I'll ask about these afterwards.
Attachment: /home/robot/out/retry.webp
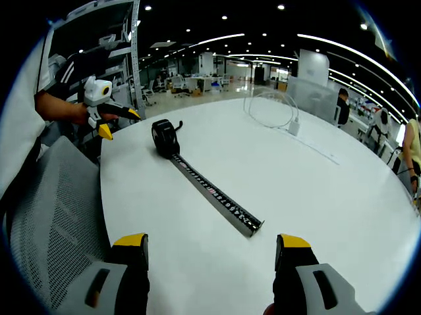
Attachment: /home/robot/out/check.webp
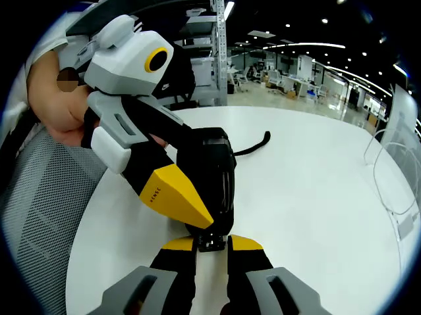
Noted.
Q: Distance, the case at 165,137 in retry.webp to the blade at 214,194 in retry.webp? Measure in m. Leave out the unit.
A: 0.176
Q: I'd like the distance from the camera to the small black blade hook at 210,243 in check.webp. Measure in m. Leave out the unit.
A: 0.110
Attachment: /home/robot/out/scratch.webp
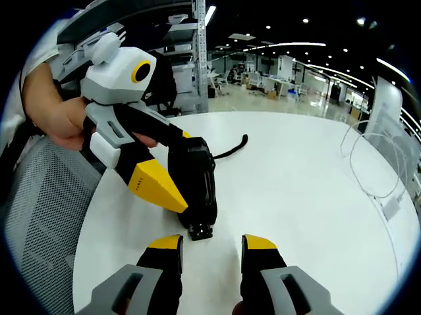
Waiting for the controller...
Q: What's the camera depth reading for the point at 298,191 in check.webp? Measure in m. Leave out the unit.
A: 0.164
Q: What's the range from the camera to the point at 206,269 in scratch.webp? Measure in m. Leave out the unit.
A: 0.113
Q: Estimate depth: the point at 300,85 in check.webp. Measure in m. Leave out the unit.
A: 2.997
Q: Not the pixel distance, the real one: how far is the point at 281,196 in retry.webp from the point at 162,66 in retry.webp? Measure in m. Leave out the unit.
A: 6.104
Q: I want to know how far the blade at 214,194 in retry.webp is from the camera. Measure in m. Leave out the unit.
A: 0.226
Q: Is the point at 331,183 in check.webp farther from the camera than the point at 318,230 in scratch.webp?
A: Yes.
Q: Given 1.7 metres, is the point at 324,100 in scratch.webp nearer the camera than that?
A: No.
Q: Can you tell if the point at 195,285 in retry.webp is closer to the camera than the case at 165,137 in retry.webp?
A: Yes.
